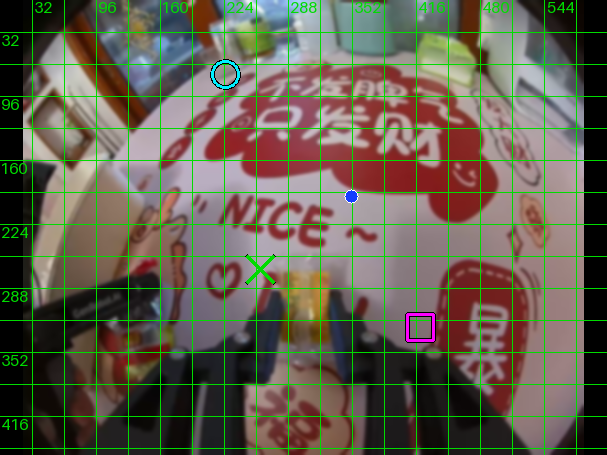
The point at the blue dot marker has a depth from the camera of 153 millimeters.
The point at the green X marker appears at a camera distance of 143 millimeters.
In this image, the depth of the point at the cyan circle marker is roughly 334 millimeters.
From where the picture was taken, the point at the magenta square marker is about 108 millimeters away.
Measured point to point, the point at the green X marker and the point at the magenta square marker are 110 millimeters apart.
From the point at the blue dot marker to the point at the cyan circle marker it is 424 millimeters.
